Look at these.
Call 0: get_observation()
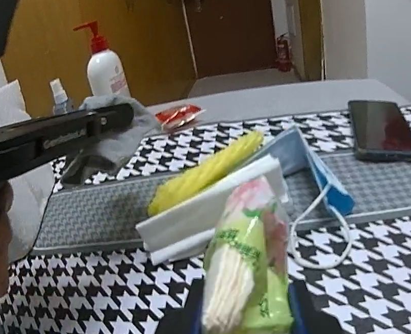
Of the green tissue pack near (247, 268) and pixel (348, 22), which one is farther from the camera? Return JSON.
{"result": "pixel (348, 22)"}

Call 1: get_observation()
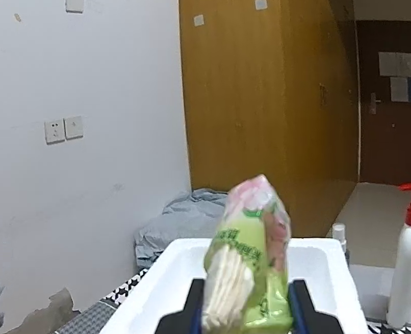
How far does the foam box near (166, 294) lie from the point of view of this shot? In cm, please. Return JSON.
{"result_cm": 25.7}

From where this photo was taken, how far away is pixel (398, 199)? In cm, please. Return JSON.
{"result_cm": 289.1}

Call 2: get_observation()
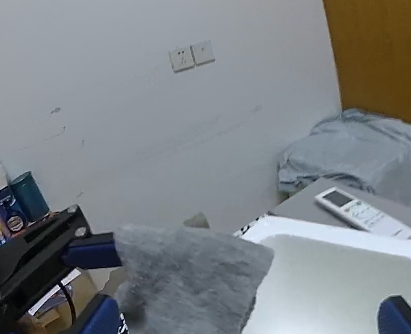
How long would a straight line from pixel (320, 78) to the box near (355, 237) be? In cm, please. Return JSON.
{"result_cm": 141.5}

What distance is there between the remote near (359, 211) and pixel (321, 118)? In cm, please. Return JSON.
{"result_cm": 115.6}

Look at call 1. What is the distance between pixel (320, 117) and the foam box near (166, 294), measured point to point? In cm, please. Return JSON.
{"result_cm": 193.1}

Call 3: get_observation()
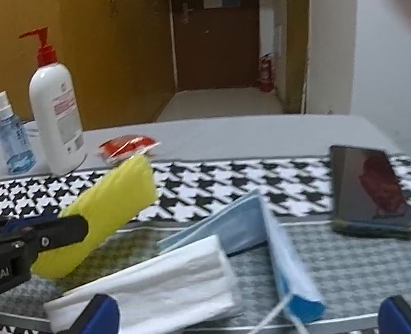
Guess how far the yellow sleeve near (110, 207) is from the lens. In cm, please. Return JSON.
{"result_cm": 21.6}

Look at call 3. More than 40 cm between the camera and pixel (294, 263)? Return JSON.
{"result": false}

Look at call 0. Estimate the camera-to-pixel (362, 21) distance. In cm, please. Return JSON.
{"result_cm": 114.7}

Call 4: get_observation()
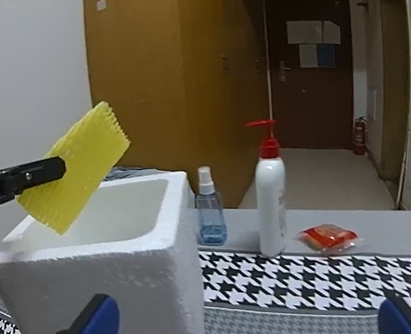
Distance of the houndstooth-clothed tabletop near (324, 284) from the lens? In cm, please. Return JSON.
{"result_cm": 37.1}

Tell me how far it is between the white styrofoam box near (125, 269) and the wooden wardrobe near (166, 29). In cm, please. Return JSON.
{"result_cm": 145.4}

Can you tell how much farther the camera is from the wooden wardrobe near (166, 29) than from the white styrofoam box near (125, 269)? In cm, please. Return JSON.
{"result_cm": 123.4}

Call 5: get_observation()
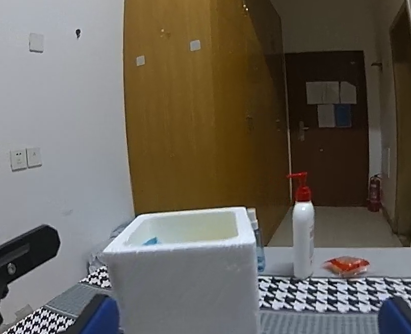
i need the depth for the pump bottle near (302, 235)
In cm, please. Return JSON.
{"result_cm": 53.9}

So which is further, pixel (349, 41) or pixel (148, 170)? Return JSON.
{"result": "pixel (349, 41)"}

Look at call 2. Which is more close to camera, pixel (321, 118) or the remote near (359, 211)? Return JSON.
{"result": "remote near (359, 211)"}

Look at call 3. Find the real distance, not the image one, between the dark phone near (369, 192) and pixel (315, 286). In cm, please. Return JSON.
{"result_cm": 12.9}

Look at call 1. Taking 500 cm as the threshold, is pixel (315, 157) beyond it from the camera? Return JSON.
{"result": false}

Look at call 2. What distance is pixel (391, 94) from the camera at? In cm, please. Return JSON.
{"result_cm": 123.3}

